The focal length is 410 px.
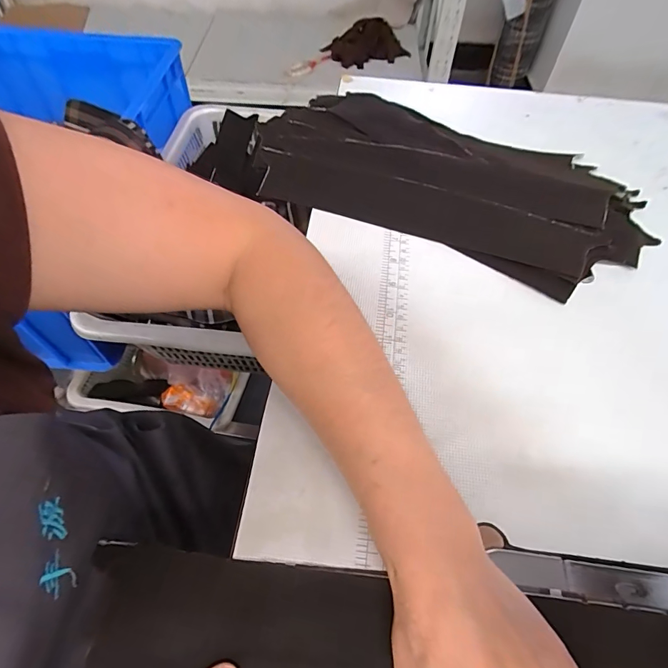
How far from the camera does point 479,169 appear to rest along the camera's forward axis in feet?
1.193

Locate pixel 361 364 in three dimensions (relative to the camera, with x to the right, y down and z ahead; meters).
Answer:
(0.014, 0.016, 0.213)

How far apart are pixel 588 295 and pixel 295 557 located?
285mm

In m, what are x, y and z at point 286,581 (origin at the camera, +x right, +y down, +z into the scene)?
(-0.025, 0.129, 0.212)

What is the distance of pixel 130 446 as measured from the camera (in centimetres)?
37.2

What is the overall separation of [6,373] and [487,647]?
9.82 inches

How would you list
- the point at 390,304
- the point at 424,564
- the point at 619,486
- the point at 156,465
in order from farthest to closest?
1. the point at 156,465
2. the point at 390,304
3. the point at 619,486
4. the point at 424,564

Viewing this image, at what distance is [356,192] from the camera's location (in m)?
0.374

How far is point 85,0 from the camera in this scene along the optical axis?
199.9 centimetres

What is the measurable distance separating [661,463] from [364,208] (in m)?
0.283

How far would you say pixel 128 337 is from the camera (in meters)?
0.430

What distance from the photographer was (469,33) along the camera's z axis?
91.37 inches

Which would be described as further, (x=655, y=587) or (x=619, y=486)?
(x=619, y=486)

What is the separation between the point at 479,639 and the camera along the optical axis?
17.2cm

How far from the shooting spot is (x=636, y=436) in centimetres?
26.1

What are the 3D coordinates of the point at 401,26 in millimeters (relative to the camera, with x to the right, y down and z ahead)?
(322, -1460, 1984)

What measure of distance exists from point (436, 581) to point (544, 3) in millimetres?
2487

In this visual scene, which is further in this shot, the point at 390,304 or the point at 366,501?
the point at 390,304

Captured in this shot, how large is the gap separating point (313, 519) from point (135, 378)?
843 mm

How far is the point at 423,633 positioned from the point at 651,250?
0.362 metres

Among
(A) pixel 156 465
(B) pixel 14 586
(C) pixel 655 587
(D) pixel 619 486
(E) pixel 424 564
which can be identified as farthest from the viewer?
(A) pixel 156 465

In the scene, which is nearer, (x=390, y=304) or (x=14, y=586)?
(x=14, y=586)

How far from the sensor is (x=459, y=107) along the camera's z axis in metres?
0.484
